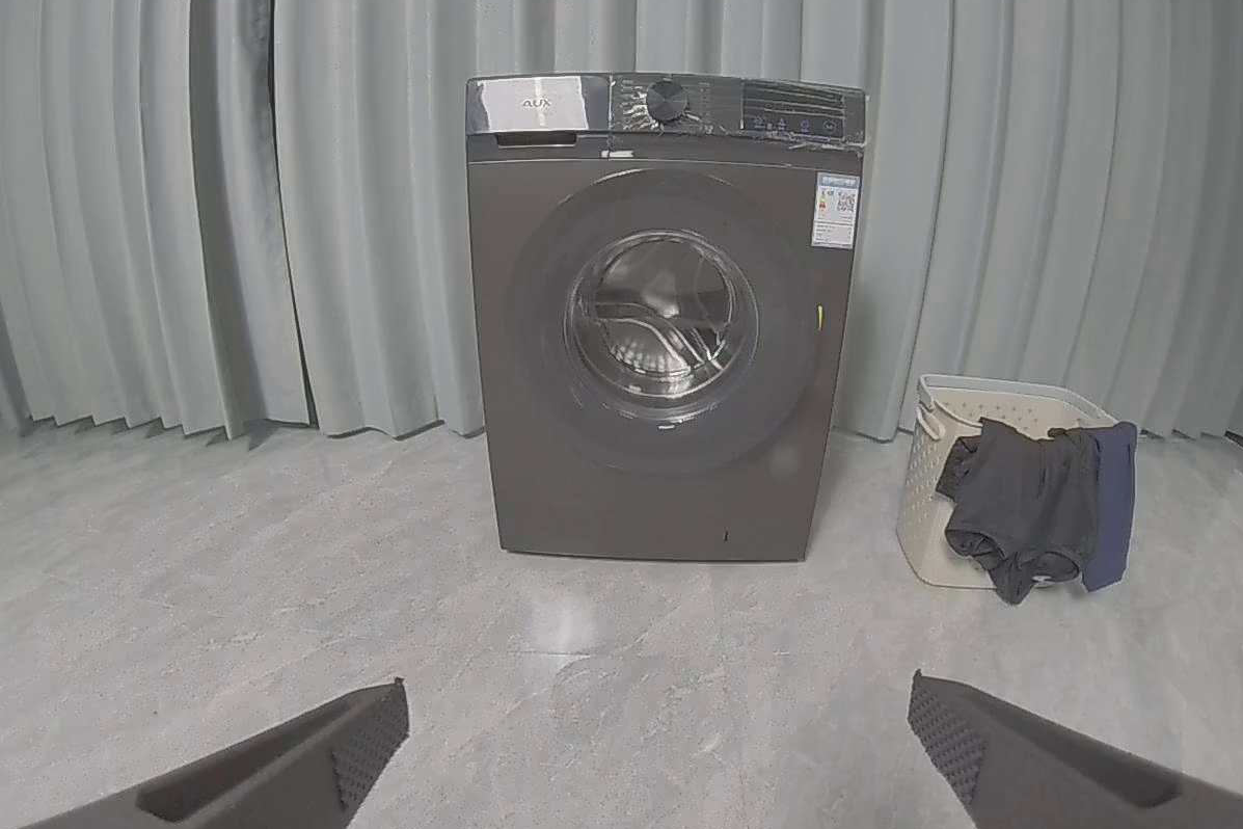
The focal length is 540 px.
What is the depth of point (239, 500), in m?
1.144
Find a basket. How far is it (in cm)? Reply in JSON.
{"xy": [928, 515], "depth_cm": 91.6}
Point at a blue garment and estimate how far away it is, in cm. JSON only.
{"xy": [1115, 444], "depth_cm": 74.4}
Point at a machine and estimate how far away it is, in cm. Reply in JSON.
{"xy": [658, 228], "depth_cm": 76.8}
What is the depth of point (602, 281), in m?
0.811
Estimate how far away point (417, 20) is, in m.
1.046
